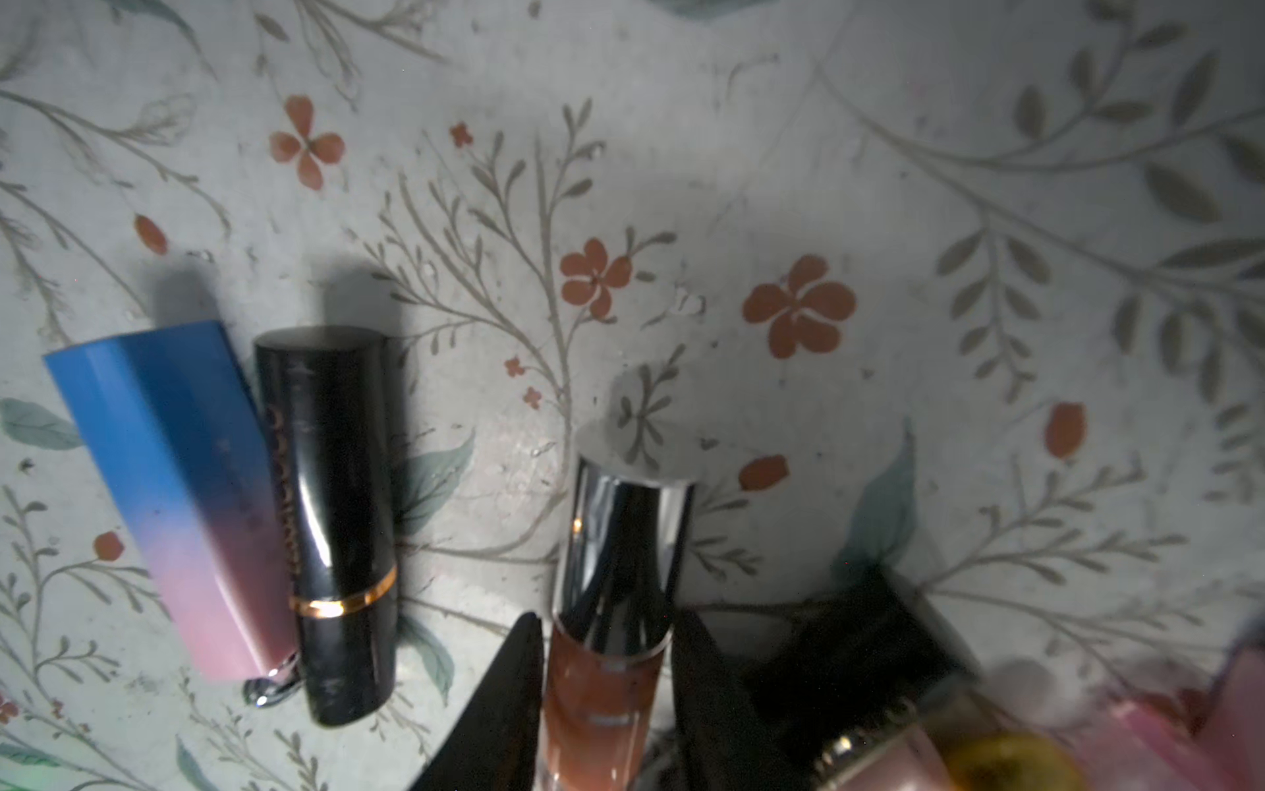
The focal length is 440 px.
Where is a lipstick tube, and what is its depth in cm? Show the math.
Pixel: (620, 548)
Opposite edges: (552, 620), (667, 640)
Span in pixels = √((667 - 552)² + (640 - 620)²) = 117 px
True span ≈ 2.2 cm
Depth = focal length · true span / span in pixels = 440 · 2.2 / 117 = 8.3 cm
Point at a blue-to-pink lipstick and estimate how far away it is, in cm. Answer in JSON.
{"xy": [171, 479], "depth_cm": 8.0}
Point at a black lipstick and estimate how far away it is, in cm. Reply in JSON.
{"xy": [329, 515], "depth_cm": 8.0}
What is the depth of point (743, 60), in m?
0.07
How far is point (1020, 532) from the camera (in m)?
0.08
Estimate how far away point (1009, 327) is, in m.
0.07
